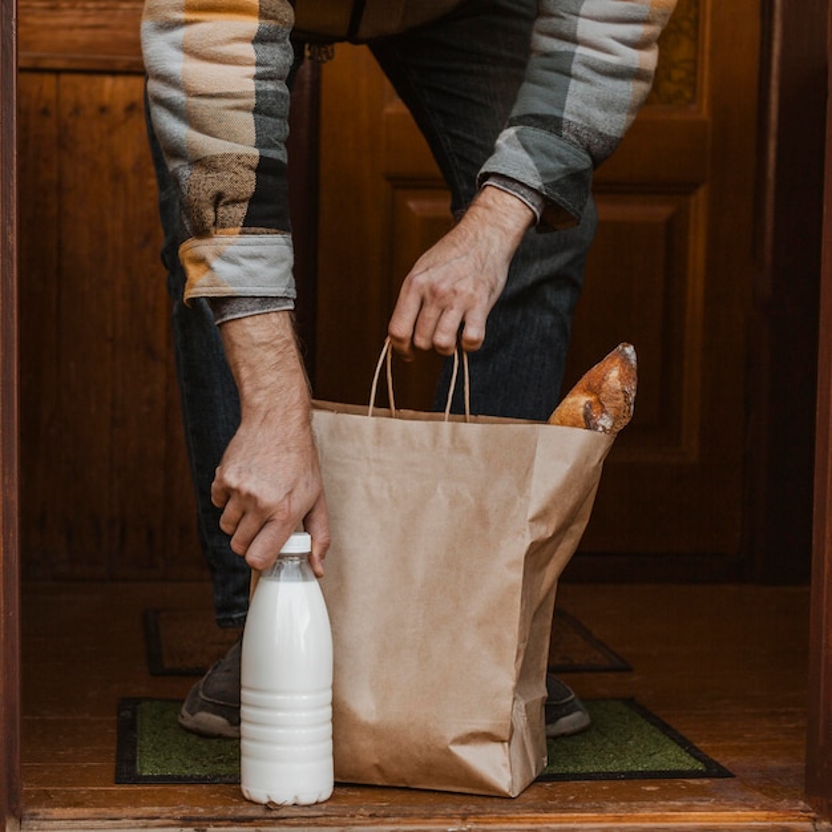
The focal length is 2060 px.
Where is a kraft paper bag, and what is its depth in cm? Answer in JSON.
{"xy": [448, 588], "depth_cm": 186.2}
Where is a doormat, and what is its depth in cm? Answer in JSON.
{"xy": [568, 756], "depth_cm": 207.9}
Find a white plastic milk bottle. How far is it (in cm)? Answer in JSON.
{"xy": [286, 686], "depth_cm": 184.1}
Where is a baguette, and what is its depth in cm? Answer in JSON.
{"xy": [602, 395], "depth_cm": 189.2}
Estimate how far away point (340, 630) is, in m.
1.89
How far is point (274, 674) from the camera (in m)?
1.84
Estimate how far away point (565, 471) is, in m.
1.84
